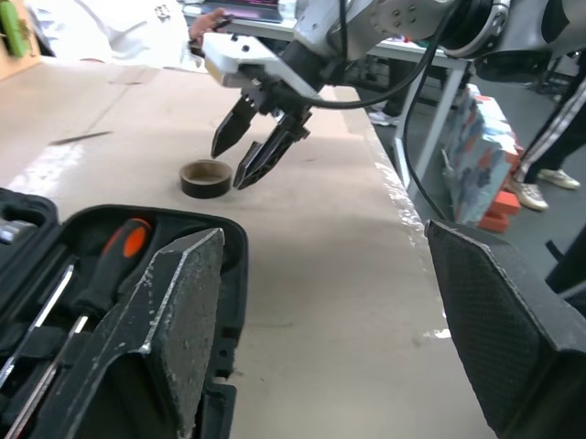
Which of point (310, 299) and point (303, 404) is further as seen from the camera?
point (310, 299)

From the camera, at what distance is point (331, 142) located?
19.53 inches

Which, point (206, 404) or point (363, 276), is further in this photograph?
point (363, 276)

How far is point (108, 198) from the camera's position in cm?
34.5

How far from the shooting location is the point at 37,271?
9.50 inches

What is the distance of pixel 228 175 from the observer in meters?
0.37

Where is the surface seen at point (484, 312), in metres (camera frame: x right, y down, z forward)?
(0.037, 0.018, 0.071)

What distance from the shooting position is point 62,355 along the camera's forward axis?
200mm

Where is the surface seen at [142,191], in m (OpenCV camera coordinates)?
(-0.149, -0.029, 0.359)

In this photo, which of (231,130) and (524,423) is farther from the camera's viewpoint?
(231,130)

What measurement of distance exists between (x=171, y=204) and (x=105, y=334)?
30.4 cm

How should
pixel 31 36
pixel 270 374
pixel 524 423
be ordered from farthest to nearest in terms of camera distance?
pixel 31 36 → pixel 270 374 → pixel 524 423

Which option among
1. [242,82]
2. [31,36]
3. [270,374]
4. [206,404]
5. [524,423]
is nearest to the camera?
[524,423]

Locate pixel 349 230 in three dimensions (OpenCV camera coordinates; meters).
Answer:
(0.053, 0.010, 0.348)

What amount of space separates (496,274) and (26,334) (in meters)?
0.24

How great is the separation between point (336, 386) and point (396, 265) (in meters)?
0.13

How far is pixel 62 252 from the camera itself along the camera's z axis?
0.26m

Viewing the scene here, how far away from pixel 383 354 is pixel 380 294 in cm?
5.6

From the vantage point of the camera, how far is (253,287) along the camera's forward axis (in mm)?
279

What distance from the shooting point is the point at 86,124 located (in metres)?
0.45

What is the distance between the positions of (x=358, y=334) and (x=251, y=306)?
0.257 ft

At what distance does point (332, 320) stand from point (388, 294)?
0.06m

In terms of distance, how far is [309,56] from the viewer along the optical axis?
1.035ft
